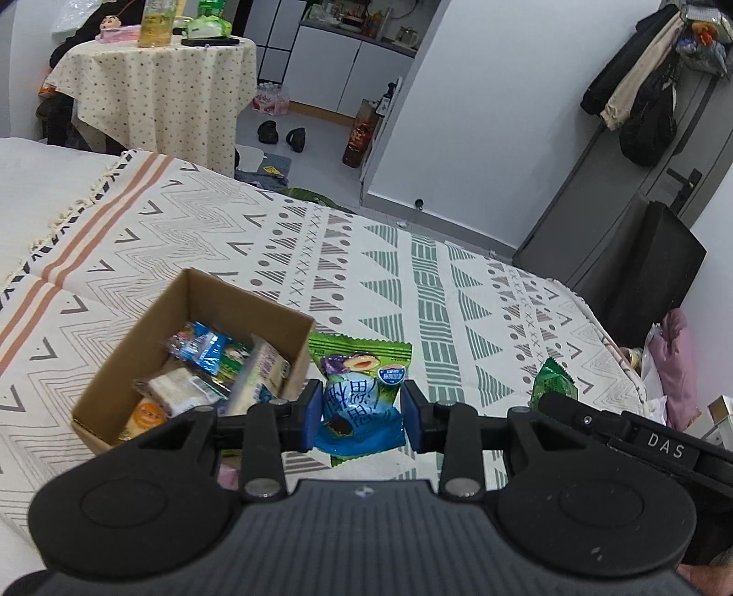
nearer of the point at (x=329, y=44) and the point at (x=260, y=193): The point at (x=260, y=193)
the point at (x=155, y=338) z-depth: 301 mm
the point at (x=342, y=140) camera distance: 2221 mm
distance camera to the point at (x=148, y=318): 277 mm
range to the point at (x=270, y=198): 645 mm
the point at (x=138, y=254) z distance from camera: 446 mm
